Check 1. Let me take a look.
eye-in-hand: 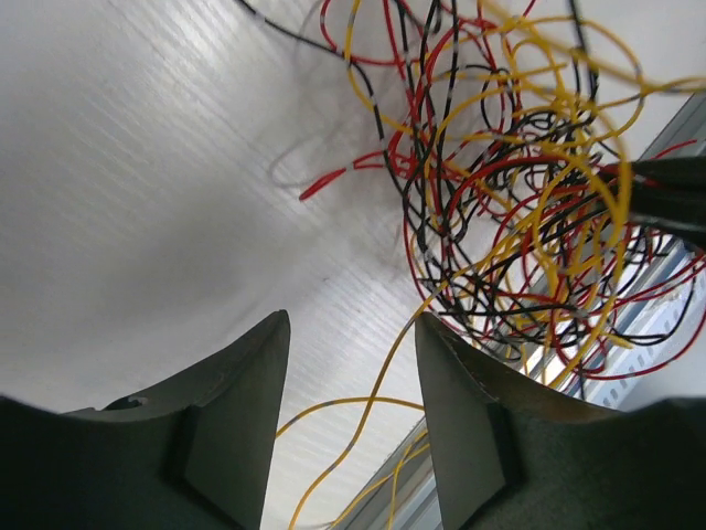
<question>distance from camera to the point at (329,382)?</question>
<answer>18.8 centimetres</answer>
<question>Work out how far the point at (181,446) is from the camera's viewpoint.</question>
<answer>6.0 centimetres</answer>
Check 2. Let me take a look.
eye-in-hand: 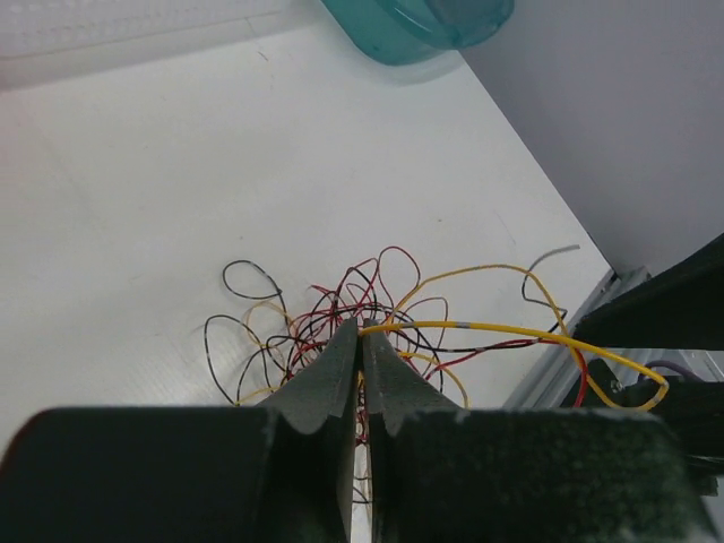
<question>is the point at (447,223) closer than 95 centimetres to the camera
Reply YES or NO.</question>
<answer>YES</answer>
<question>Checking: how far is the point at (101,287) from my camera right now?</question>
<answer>30.0 centimetres</answer>
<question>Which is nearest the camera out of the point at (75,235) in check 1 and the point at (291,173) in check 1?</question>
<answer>the point at (75,235) in check 1</answer>
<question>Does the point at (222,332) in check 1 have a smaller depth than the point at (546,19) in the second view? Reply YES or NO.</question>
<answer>YES</answer>
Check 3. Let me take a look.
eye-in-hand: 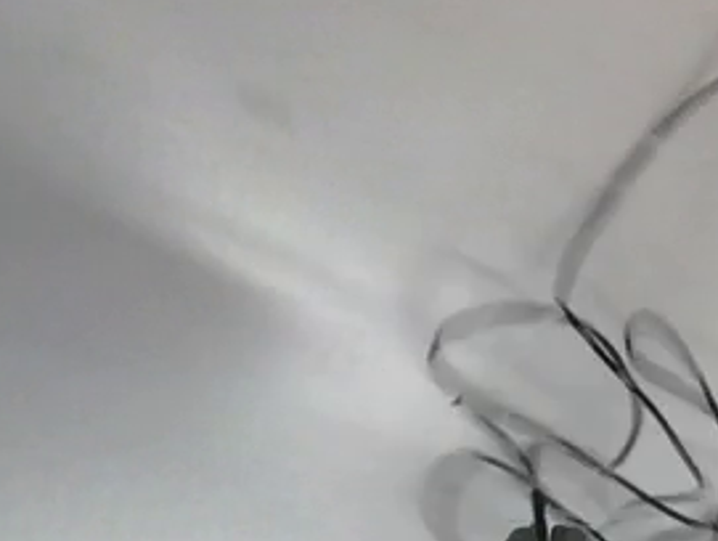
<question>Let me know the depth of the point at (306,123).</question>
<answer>21.0 centimetres</answer>
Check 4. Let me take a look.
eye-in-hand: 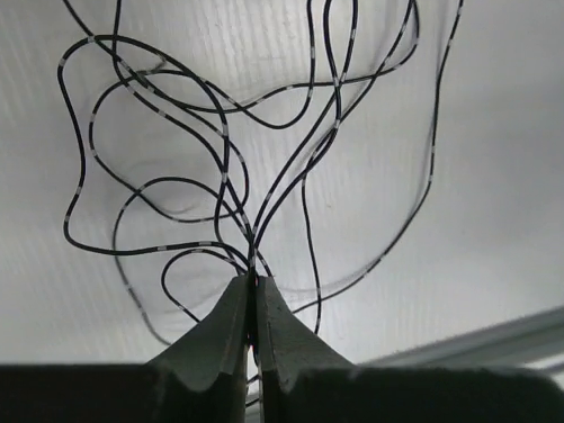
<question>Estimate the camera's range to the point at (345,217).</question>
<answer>20.9 centimetres</answer>
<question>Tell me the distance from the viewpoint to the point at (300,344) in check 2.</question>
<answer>34.6 centimetres</answer>
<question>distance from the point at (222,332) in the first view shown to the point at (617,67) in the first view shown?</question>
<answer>21.6 centimetres</answer>
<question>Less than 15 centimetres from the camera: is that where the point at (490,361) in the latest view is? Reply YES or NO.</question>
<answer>NO</answer>
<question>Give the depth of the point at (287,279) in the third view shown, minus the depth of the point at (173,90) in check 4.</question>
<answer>4.5 centimetres</answer>
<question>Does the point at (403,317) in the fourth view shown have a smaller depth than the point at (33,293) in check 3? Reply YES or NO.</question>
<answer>NO</answer>
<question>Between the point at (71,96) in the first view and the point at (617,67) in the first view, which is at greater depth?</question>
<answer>the point at (617,67) in the first view</answer>
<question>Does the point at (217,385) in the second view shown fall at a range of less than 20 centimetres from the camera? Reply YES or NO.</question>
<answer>NO</answer>
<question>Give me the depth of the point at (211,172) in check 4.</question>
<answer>18.4 centimetres</answer>
